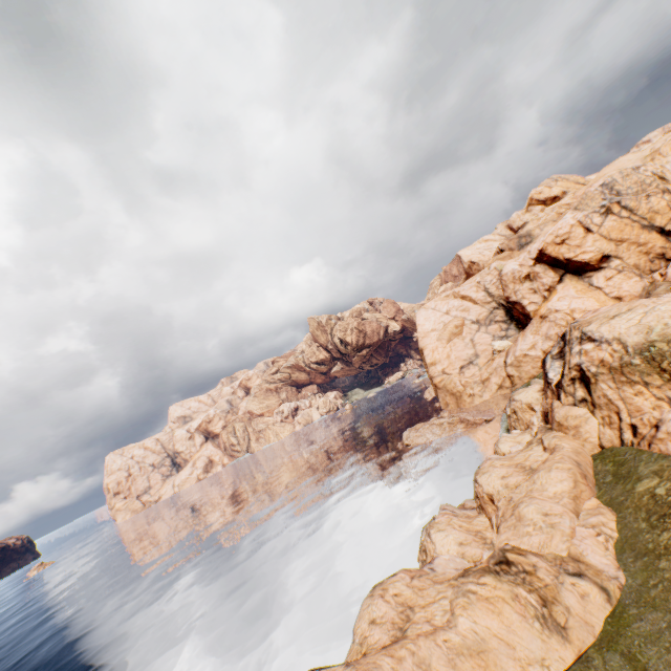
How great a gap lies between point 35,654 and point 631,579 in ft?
195

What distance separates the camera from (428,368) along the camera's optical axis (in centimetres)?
6456

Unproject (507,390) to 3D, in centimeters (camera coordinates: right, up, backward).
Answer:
(2675, -854, -5203)

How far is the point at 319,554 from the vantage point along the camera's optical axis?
1186 inches

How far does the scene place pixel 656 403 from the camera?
59.1 ft

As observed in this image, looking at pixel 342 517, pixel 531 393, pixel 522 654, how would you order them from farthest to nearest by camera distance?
1. pixel 342 517
2. pixel 531 393
3. pixel 522 654

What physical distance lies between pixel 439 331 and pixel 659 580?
5737 centimetres

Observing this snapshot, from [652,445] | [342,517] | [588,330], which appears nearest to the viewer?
[652,445]

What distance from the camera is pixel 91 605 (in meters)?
46.4

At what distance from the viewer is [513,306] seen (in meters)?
59.2

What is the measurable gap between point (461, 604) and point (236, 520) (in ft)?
167

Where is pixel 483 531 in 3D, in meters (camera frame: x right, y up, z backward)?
(9.23, -12.17, -20.88)

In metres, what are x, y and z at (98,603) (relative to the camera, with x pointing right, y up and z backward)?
(-32.54, -36.70, -45.97)

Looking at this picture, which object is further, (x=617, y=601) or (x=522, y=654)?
(x=617, y=601)

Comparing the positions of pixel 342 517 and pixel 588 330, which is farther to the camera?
pixel 342 517

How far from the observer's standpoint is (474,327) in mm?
65125

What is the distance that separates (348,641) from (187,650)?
1504 centimetres

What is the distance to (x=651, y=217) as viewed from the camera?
4738cm

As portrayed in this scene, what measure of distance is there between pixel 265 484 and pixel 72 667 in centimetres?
4024

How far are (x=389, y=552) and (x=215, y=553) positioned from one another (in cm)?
2920

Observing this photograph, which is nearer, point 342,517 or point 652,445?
point 652,445

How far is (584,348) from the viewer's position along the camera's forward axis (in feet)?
73.0

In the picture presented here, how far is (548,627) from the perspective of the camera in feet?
37.1
